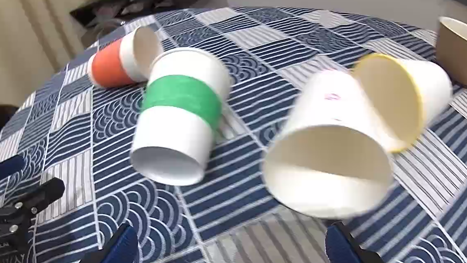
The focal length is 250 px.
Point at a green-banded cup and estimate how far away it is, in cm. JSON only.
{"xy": [180, 118], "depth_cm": 16.3}
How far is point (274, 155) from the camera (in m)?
0.136
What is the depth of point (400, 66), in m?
0.132
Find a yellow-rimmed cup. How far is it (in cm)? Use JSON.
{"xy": [406, 97], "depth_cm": 14.1}
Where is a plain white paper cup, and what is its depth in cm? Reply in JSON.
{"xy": [328, 151], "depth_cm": 14.1}
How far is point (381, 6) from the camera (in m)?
0.692
